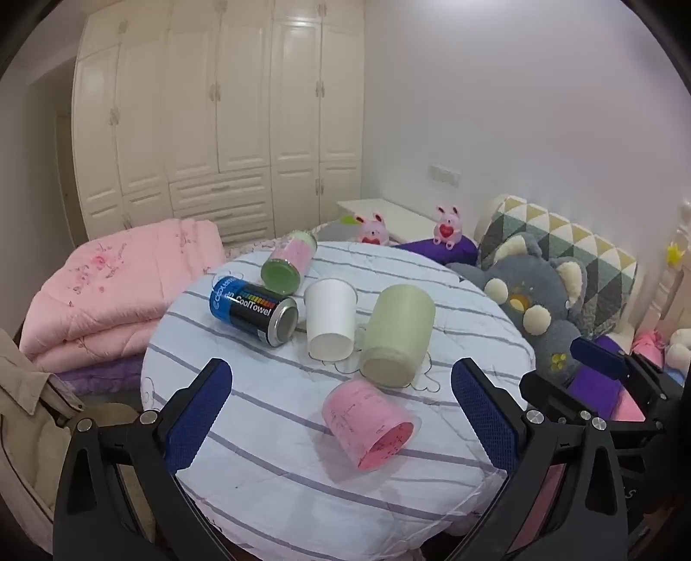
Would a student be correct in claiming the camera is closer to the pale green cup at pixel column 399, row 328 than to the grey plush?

Yes.

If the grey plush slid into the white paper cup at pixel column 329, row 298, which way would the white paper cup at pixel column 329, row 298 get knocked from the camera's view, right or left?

Left.

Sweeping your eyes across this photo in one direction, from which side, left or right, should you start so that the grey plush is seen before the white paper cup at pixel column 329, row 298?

Right.

